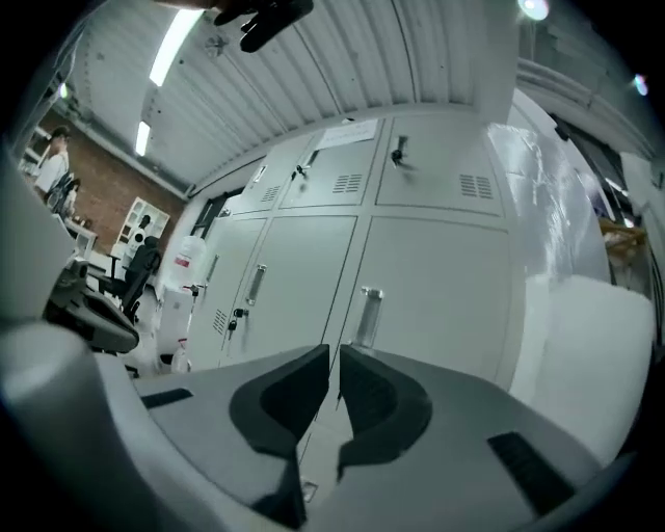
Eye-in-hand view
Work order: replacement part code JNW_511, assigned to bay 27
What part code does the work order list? JNW_511
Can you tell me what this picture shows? A wide-angle view past a gripper's jaws shows a bank of pale metal lockers with handles and keys, with an office area and people off to the left.
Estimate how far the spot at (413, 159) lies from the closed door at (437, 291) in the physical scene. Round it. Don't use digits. Thirty-two centimetres
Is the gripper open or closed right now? Slightly open
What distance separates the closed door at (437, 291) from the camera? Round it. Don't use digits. Twenty-two centimetres
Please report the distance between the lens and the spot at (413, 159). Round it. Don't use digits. Thirty-two centimetres
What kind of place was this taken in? An indoor office or workshop
